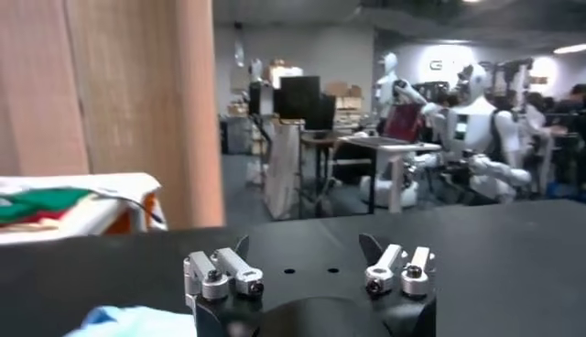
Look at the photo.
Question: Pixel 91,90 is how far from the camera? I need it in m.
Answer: 1.500 m.

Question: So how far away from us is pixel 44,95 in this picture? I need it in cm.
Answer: 152.1 cm.

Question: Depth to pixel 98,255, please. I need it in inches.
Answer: 19.5 in.

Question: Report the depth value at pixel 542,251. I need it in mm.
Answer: 499 mm.

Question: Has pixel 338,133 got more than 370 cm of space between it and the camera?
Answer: Nope.

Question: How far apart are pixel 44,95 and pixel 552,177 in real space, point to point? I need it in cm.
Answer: 446.9 cm.

